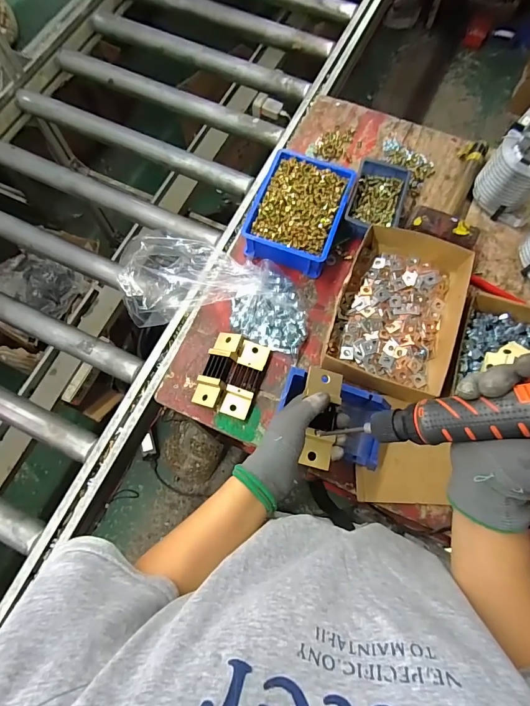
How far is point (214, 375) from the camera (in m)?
0.585
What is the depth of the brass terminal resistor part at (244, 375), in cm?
60.0
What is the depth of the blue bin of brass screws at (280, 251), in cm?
67.3
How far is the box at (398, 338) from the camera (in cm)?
61.7
